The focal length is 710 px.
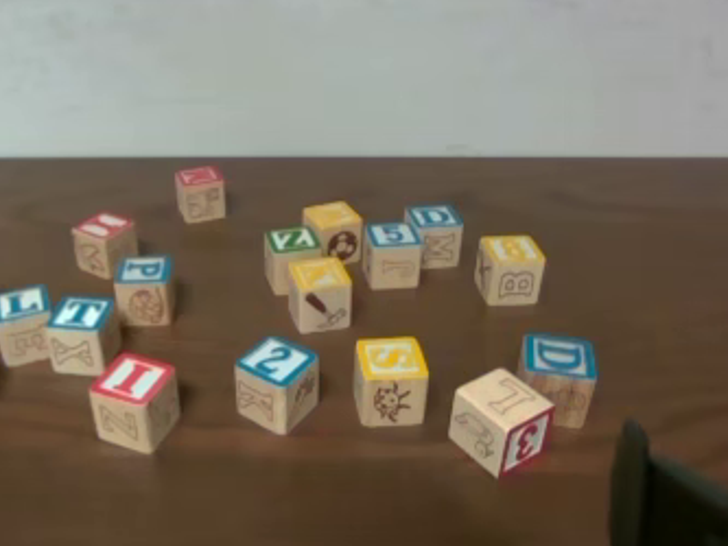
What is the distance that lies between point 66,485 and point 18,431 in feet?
0.154

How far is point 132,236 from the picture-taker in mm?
437

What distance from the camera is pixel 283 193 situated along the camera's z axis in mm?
554

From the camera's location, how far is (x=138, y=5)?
0.541 m

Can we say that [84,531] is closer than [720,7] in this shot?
Yes

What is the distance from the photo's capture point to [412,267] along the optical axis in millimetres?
438

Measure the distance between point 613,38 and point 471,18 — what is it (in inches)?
4.35

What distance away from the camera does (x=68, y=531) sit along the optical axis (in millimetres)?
277

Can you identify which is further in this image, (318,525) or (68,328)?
(68,328)

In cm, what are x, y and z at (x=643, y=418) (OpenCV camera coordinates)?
(13.0, 6.9, 36.0)

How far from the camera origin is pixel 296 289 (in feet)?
1.279

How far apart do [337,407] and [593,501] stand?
11.7cm

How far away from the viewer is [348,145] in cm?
61.6

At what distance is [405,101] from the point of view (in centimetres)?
59.9

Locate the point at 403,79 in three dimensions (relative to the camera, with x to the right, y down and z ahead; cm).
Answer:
(3.0, -15.7, 58.8)

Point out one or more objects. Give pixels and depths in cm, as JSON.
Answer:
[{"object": "pale wall", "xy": [254, 14], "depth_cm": 55.1}]

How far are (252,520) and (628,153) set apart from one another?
1.575ft

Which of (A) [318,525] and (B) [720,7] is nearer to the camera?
(A) [318,525]
